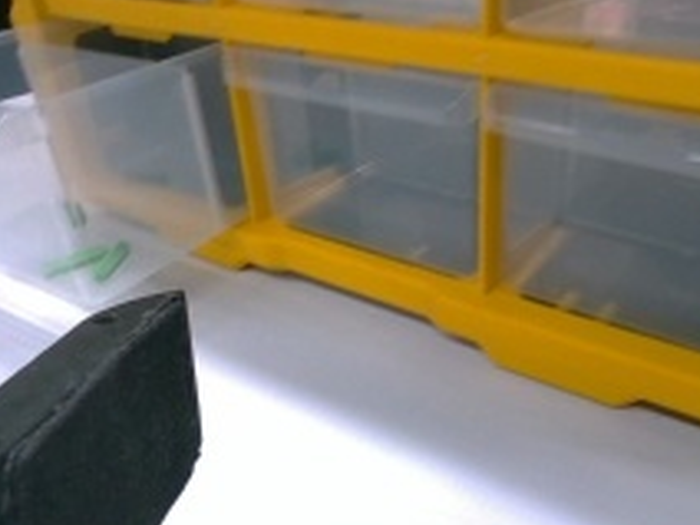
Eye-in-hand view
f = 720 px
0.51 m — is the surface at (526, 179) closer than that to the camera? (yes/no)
yes
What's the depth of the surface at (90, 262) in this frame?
0.28 m
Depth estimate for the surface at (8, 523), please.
0.06 m
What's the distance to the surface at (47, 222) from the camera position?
0.28 m
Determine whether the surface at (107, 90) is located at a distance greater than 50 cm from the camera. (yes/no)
no
